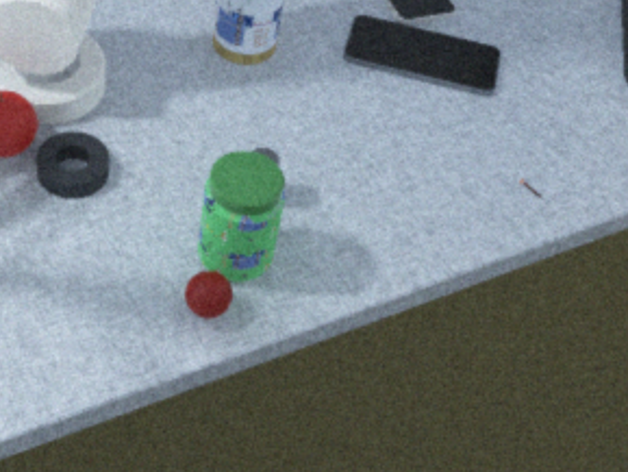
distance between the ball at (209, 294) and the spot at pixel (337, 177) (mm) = 213
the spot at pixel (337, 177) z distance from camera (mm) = 1039
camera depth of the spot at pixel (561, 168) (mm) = 1091
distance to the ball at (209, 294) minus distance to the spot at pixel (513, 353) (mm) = -1101
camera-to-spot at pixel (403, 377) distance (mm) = 1918
